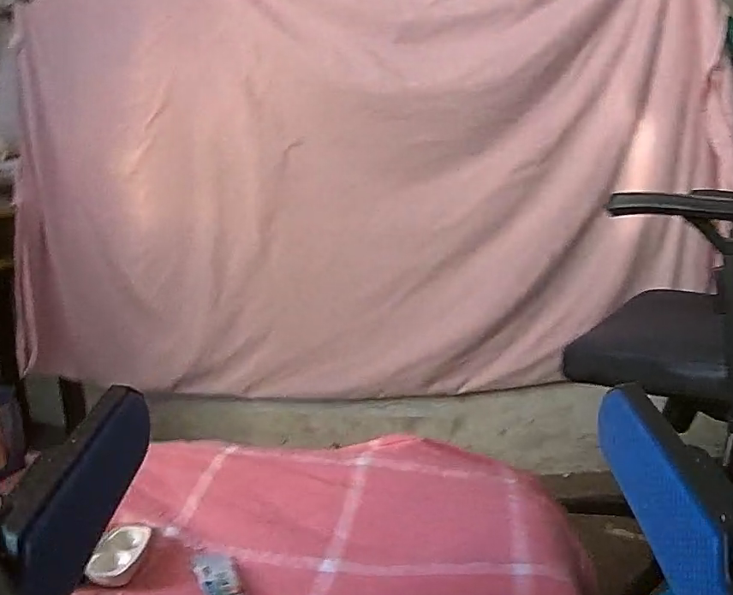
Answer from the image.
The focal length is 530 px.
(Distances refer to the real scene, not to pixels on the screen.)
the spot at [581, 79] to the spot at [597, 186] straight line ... 24 centimetres.
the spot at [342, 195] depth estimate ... 115 centimetres.
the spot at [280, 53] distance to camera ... 111 centimetres.
